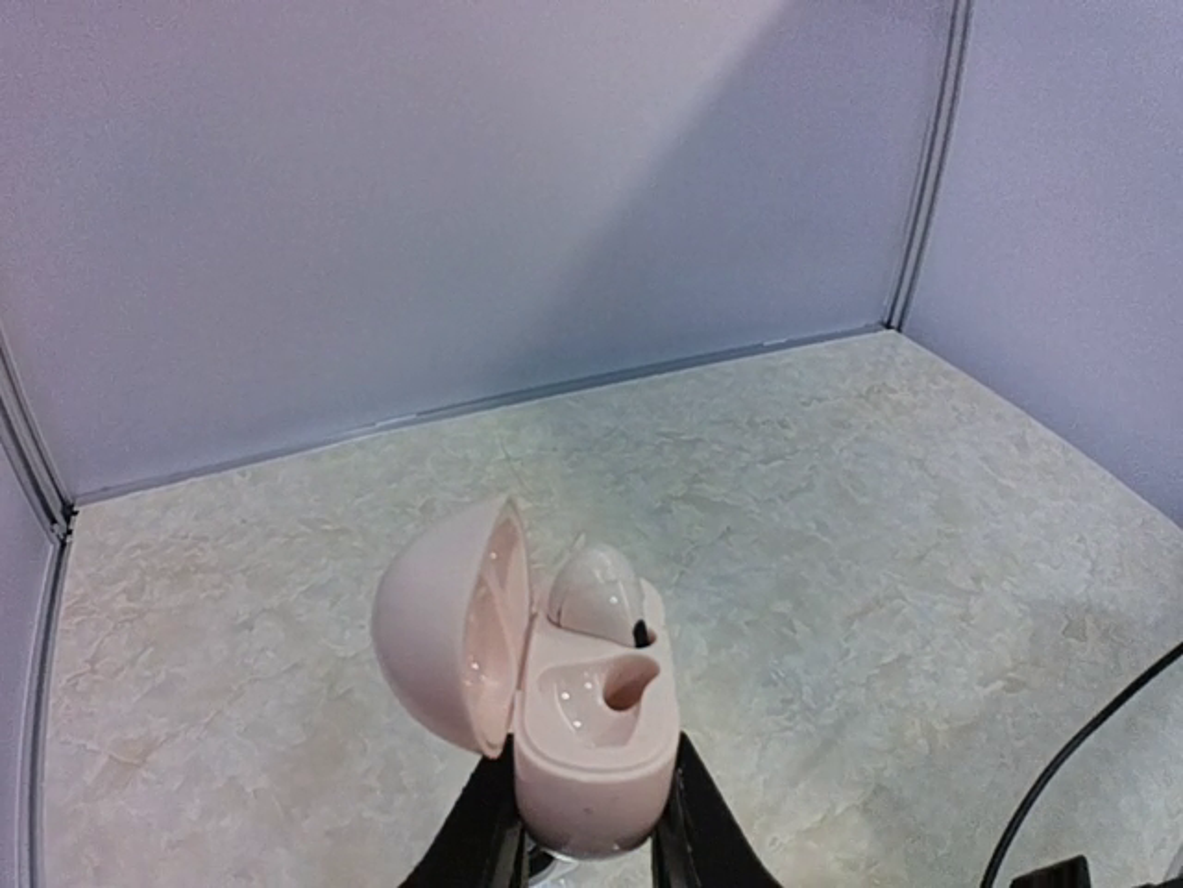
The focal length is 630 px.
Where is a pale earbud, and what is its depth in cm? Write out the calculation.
Position in the image: (597, 600)
Edge pixels: (557, 579), (641, 602)
Size in pixels = √((641 − 557)² + (602 − 579)²) = 87 px
True size ≈ 1.3 cm
Distance from the camera = focal length × true size / size in pixels = 630 × 1.3 / 87 = 9.4 cm
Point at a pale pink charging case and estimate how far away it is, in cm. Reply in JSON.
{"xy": [474, 657], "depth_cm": 6.8}
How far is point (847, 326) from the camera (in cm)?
93.0
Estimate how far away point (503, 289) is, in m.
0.623
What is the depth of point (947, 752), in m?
0.339
